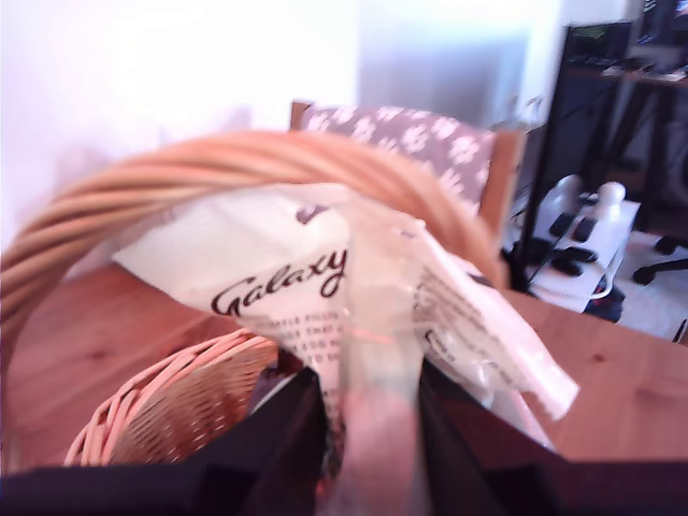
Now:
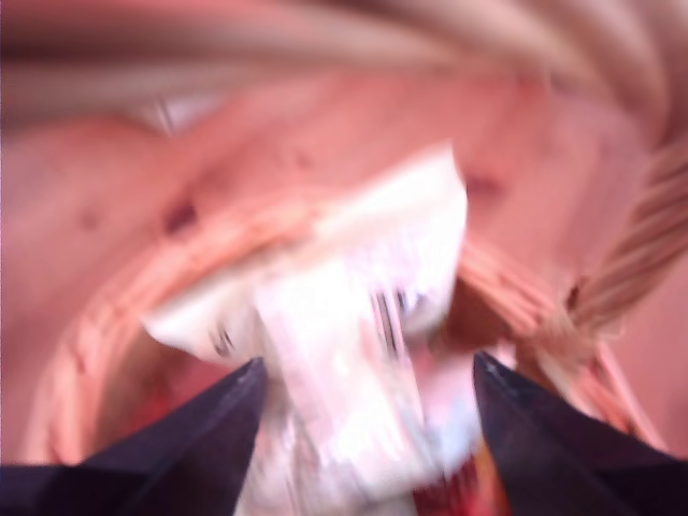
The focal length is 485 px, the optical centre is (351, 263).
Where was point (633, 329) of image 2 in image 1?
hidden
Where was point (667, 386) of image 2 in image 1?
out of view
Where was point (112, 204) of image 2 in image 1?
[123, 343]
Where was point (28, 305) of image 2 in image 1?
[33, 417]
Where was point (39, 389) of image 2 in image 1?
hidden
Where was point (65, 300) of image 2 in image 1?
[66, 415]
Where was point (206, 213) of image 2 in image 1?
hidden
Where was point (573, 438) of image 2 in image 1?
on the gripper
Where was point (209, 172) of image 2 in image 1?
[210, 324]
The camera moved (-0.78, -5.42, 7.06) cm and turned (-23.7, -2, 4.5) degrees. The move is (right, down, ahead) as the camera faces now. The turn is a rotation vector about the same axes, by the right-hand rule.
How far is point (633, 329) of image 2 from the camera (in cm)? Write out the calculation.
Same point in image 1: hidden, so can't triangulate
Depth ≈ 28.9 cm
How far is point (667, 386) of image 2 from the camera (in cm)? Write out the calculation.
Same point in image 1: out of view, so can't triangulate
Depth ≈ 26.7 cm
